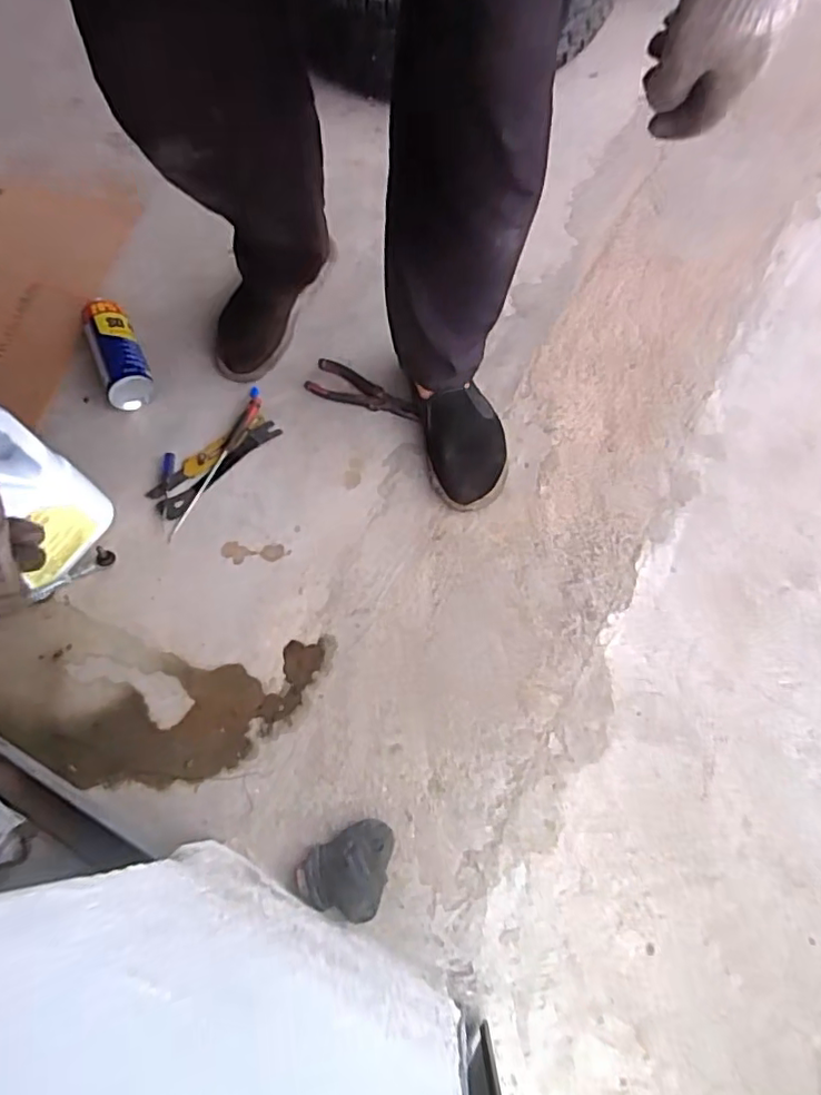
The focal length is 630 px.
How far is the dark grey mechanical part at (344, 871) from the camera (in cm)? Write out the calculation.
Edge pixels: (359, 820), (359, 924)
Physical size ≈ 10.8 cm
Size in pixels = 924 - 820 = 104 px
Distance = focal length × physical size / size in pixels = 630 × 10.8 / 104 = 65.4 cm
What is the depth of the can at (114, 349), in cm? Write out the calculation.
Edge pixels: (100, 299), (137, 410)
Physical size ≈ 16.7 cm
Size in pixels = √((137 - 100)² + (410 - 299)²) = 117 px
Distance = focal length × physical size / size in pixels = 630 × 16.7 / 117 = 89.9 cm
